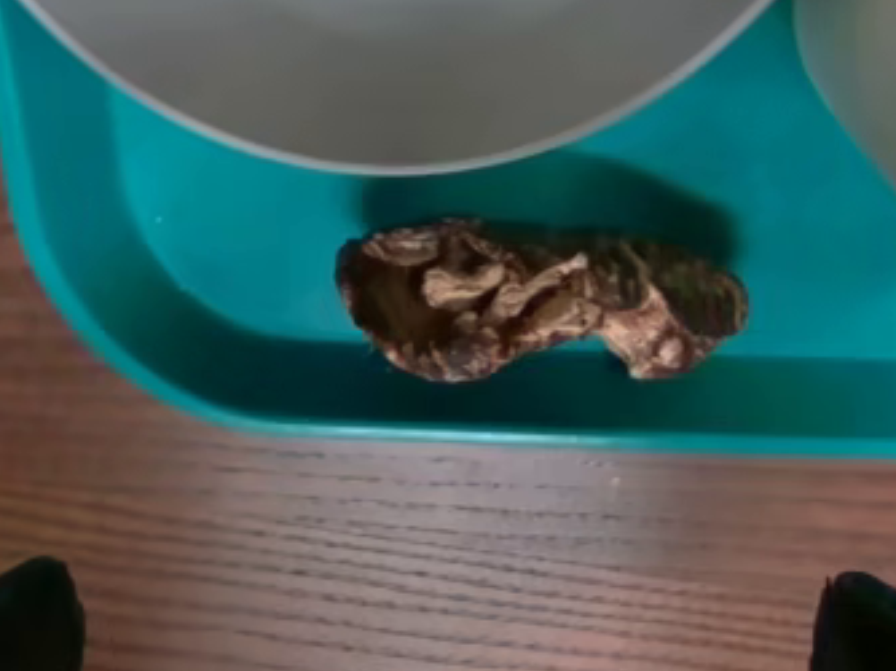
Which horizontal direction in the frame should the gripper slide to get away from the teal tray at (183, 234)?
right
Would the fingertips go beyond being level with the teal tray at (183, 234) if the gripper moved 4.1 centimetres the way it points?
no
